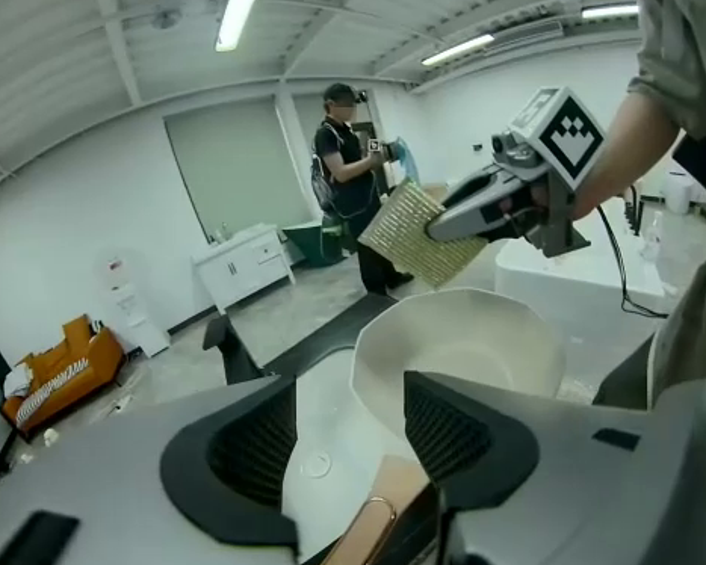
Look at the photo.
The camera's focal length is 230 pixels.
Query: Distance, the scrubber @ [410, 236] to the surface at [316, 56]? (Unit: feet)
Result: 12.3ft
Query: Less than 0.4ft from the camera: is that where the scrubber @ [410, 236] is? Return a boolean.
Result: false
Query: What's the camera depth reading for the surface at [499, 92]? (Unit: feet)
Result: 9.4ft
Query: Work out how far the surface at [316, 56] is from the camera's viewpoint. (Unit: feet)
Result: 7.5ft
